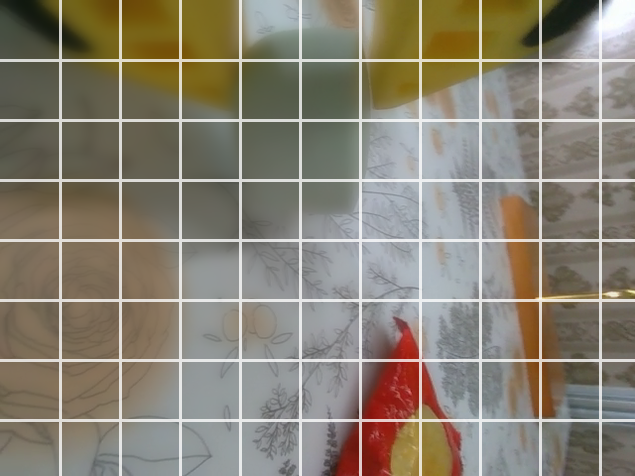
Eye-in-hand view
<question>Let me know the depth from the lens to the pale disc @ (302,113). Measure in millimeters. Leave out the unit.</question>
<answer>75</answer>
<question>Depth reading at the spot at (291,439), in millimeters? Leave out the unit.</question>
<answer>108</answer>
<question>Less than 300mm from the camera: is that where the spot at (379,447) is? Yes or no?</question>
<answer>Yes</answer>
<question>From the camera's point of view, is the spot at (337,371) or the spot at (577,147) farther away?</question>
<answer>spot at (577,147)</answer>
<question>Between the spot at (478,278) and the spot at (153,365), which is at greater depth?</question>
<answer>spot at (478,278)</answer>
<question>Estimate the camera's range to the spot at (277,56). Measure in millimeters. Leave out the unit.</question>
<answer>77</answer>
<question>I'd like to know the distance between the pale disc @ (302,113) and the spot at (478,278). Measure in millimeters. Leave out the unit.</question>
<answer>250</answer>
